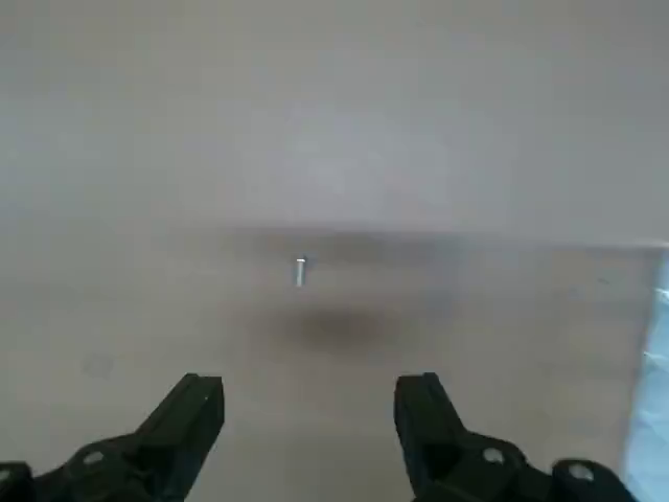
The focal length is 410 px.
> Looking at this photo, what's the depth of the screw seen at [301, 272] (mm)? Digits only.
382
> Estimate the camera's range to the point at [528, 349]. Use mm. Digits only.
385
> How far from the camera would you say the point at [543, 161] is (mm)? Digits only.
361
